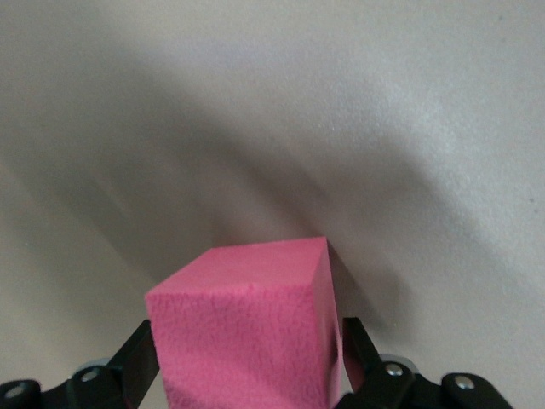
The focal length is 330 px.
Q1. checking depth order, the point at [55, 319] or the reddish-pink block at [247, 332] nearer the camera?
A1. The reddish-pink block at [247, 332] is nearer the lens.

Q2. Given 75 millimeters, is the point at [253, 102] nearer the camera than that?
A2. no

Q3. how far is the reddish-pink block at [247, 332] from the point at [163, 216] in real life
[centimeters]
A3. Somewhere around 9.5 centimeters.

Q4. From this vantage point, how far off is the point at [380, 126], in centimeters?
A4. 14.3 centimeters from the camera.

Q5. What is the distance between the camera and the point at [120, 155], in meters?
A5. The depth is 0.176 meters.

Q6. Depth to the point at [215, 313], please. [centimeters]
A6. It's roughly 10.5 centimeters from the lens.

